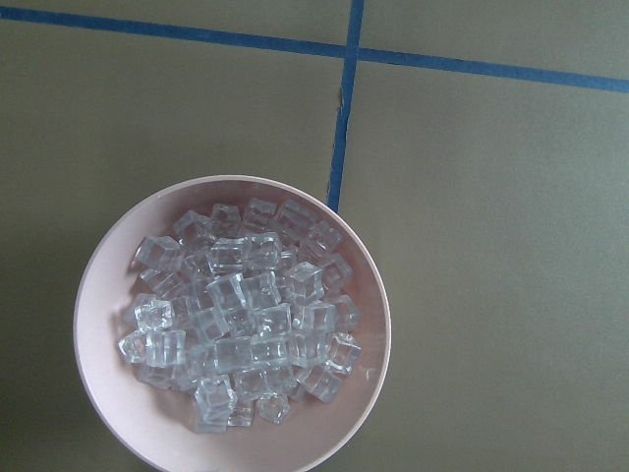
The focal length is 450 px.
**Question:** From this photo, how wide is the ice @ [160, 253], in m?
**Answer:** 0.031 m

